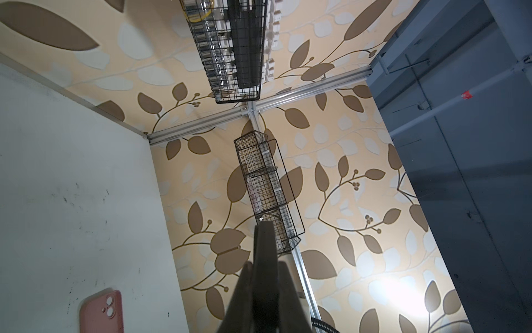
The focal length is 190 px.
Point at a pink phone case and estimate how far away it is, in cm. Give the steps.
Pixel: (100, 312)
Opposite edges: (80, 311), (122, 311)
Span in pixels = 122 - 80 = 42 px
Physical span ≈ 7.8 cm
Depth = focal length · physical span / span in pixels = 190 · 7.8 / 42 = 35.3 cm
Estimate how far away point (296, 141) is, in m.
0.766
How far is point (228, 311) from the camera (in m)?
0.063
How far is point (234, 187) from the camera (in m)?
0.740
